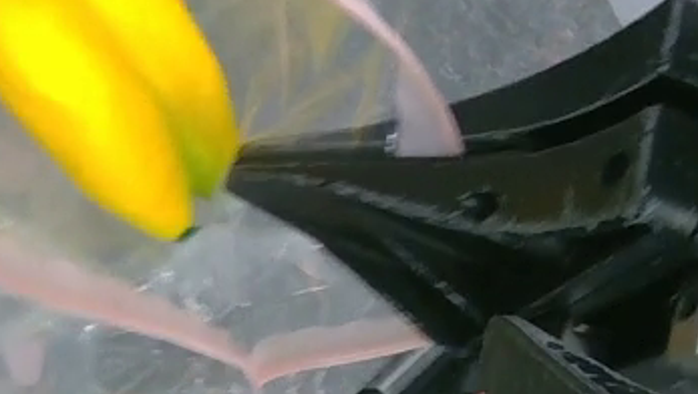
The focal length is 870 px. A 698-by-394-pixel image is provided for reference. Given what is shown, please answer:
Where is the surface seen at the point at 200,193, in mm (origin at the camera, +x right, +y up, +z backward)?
(-45, 1, -255)

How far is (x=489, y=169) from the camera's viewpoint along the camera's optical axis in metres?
0.19

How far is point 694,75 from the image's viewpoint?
0.17 metres

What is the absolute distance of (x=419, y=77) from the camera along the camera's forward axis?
0.20 meters

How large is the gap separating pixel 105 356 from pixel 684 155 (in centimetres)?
28.4

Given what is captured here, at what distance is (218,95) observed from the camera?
0.25 metres

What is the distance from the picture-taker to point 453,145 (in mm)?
205

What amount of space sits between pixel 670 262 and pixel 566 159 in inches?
1.11

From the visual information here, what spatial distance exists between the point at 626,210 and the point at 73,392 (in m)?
0.28

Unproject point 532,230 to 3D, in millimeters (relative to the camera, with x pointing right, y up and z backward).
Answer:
(36, -7, -179)

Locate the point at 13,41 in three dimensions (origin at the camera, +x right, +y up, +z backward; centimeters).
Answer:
(-8.5, 3.9, -21.1)

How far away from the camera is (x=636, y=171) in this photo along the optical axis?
0.525 feet

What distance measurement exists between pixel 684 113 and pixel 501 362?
0.07m

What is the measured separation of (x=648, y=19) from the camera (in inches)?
7.07

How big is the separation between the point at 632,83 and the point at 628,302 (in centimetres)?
4.4

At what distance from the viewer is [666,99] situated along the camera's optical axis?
17.2 cm

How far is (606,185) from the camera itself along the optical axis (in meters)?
0.17
